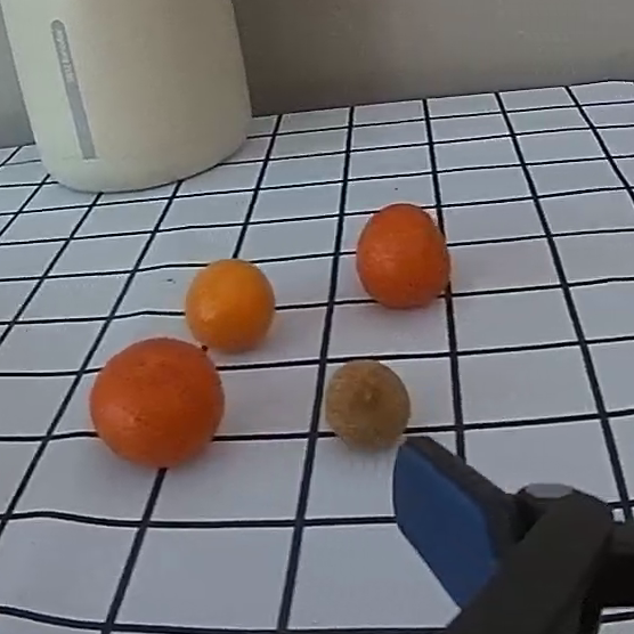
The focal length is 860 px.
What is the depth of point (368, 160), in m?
0.449
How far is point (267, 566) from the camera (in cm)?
21.9
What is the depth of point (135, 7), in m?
0.430
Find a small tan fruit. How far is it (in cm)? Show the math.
Location: (366, 404)
Opposite edges: (366, 360), (366, 452)
Apparent size = 452 − 360 = 92 px
True size ≈ 2.7 cm
Distance from the camera = focal length × true size ÷ apparent size = 860 × 2.7 ÷ 92 = 25.2 cm
